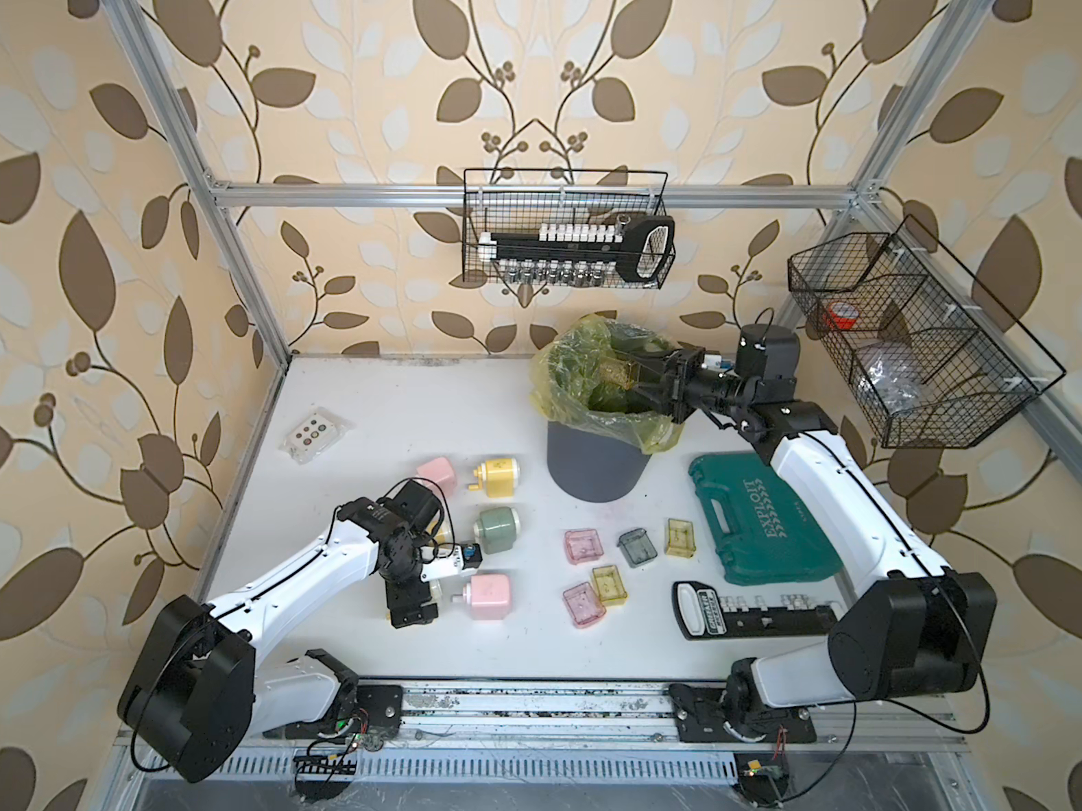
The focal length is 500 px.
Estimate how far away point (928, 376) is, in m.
0.75
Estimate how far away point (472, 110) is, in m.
0.83
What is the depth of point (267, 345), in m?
1.21
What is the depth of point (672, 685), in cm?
77.0
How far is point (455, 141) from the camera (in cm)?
87.1
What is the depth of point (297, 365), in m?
1.23
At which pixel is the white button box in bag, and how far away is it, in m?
(317, 430), 1.051 m
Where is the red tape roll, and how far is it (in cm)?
(840, 316), 81.9 cm
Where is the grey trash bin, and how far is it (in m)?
(586, 467), 1.009 m
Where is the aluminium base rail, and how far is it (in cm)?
(472, 714), 76.7 cm
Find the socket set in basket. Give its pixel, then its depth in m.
(641, 249), 0.850 m
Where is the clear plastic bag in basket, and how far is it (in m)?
(896, 380), 0.712 m
